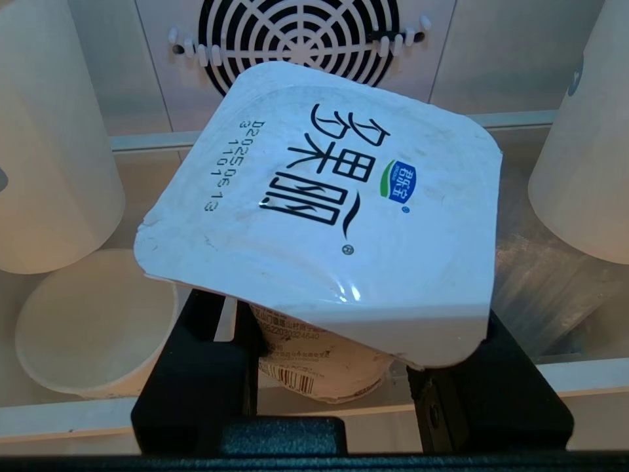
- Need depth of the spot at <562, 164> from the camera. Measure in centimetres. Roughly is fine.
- 13 centimetres.
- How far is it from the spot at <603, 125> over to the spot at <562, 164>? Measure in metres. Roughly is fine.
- I get 0.02 metres.
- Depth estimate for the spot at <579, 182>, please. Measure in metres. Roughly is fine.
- Its depth is about 0.12 metres.
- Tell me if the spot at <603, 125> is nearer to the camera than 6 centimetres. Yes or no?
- No.
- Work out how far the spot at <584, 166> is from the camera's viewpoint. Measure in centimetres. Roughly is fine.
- It's roughly 12 centimetres from the lens.
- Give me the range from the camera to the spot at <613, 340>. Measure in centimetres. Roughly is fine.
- About 20 centimetres.
